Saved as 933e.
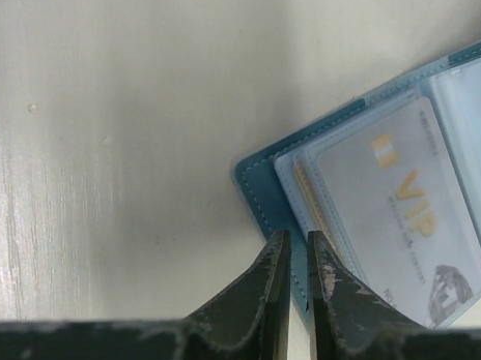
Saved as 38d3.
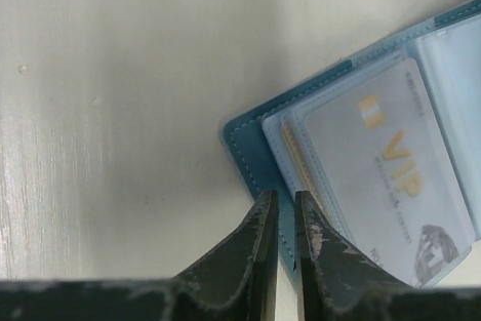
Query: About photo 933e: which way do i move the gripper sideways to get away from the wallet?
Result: left
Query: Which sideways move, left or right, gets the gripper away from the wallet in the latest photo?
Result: left
